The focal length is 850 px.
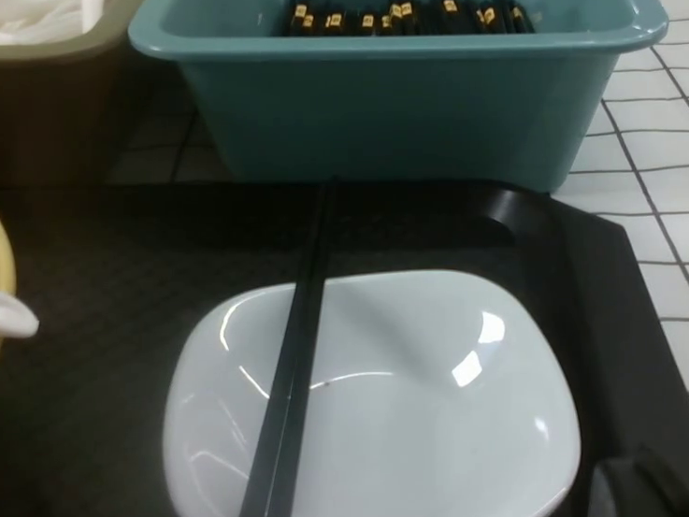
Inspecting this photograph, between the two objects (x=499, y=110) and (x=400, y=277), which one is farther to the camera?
(x=499, y=110)

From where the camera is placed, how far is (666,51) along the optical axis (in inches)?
21.59

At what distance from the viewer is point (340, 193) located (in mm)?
410

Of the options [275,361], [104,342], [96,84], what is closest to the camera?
[275,361]

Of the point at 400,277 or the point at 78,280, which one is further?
the point at 78,280

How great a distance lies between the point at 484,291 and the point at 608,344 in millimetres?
48

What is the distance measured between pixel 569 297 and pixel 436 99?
4.19 inches

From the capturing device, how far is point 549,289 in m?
0.345

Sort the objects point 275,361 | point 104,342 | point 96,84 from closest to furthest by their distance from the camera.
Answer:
point 275,361 → point 104,342 → point 96,84

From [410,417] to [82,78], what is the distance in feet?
0.680

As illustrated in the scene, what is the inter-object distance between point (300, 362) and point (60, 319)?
121mm

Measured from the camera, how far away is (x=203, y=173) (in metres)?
0.455

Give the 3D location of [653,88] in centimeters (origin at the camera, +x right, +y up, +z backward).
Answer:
(18.6, 10.3, -50.8)

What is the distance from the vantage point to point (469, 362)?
11.90 inches

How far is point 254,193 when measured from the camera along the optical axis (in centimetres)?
41.0

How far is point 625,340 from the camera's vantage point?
0.951 feet

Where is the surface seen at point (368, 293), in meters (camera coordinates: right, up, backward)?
(0.009, -0.013, -0.316)

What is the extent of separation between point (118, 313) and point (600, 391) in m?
0.200

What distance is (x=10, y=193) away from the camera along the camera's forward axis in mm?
423

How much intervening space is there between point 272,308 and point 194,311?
6.0 centimetres

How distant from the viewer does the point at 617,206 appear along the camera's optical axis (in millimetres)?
410

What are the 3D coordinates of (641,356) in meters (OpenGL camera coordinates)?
(0.101, -0.033, -0.283)

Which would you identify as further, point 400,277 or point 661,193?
point 661,193
